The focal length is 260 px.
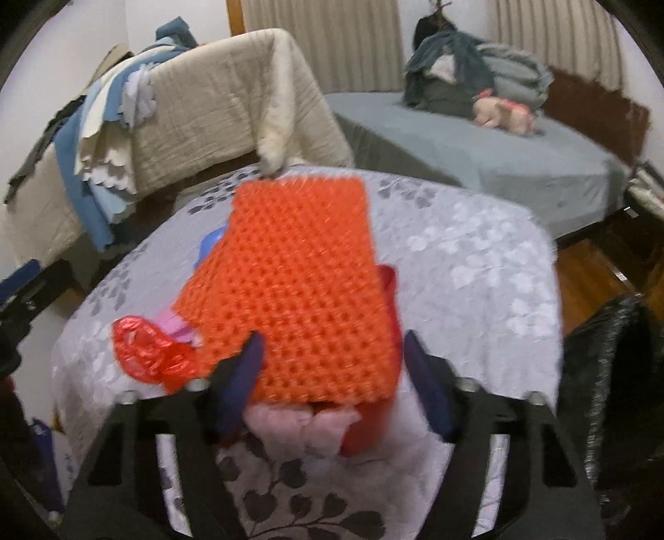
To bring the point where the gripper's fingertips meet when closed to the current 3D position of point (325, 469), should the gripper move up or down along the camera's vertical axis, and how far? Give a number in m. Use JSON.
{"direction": "down", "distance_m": 0.086}

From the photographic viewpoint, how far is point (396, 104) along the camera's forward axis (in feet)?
4.024

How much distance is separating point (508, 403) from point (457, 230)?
243mm

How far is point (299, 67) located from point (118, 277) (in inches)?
19.43

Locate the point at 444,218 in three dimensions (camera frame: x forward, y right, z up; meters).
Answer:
(0.287, 0.136, 0.066)

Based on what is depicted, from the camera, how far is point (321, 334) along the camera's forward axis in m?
0.118

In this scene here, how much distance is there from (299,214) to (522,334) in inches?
7.88

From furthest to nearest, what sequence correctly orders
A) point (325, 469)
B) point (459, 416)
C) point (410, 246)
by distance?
point (410, 246) → point (325, 469) → point (459, 416)

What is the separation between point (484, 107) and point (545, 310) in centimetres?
108.7

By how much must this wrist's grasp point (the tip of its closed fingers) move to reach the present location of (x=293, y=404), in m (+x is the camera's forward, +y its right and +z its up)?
(0.002, -0.024, -0.040)

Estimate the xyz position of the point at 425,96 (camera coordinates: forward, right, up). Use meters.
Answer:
(1.089, 0.507, 0.963)

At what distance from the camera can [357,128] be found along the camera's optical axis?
0.964 m

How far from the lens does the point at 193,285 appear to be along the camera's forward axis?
149 mm

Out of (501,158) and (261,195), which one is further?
(501,158)

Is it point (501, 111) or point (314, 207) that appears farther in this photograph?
point (501, 111)

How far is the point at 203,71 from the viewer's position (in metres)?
0.317

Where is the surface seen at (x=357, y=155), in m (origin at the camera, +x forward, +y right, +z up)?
(1.050, 0.111, 0.518)

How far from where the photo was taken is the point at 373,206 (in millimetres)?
320

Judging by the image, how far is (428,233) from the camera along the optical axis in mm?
270

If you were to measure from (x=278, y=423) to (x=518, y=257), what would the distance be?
0.273 meters

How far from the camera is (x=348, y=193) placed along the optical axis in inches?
6.82

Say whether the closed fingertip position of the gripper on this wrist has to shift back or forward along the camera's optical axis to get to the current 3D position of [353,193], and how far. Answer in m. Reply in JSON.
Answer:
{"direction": "forward", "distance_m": 0.044}

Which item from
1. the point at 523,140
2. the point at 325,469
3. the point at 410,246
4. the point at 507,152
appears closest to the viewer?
the point at 325,469

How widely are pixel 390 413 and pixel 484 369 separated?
0.254 ft

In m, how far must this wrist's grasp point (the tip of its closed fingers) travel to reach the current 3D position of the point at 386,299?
0.054

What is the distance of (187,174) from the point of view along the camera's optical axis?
1.495 feet

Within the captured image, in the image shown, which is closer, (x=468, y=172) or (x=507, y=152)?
(x=468, y=172)
